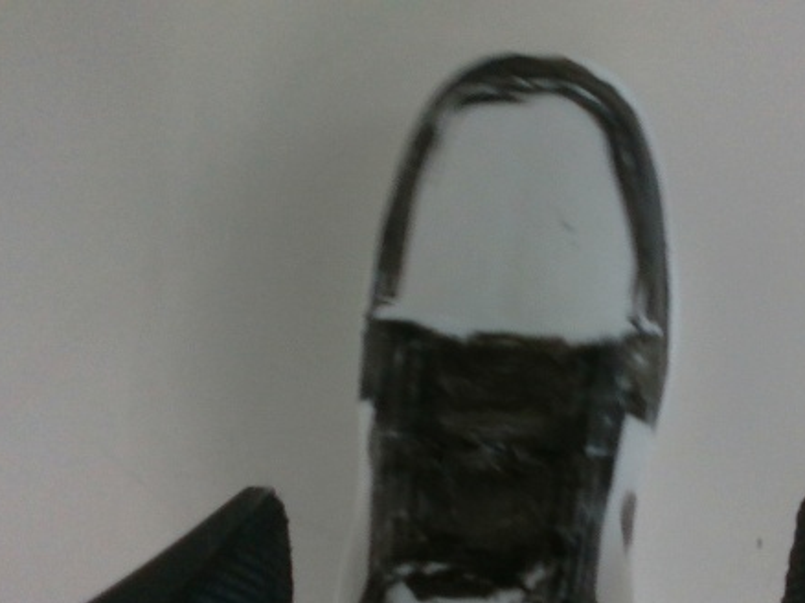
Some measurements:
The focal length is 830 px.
> To aim at the shoe seen at <519, 315>, where should the TCP go, across and up or down? (Unit: m) Tell me briefly.
Translate 0.002 m to the left and 0.032 m up.
> How much does the wrist need to advance for the fingertips to be even with the shoe seen at <519, 315>? (Unit: m) Tell me briefly.
Looks like 0.015 m.
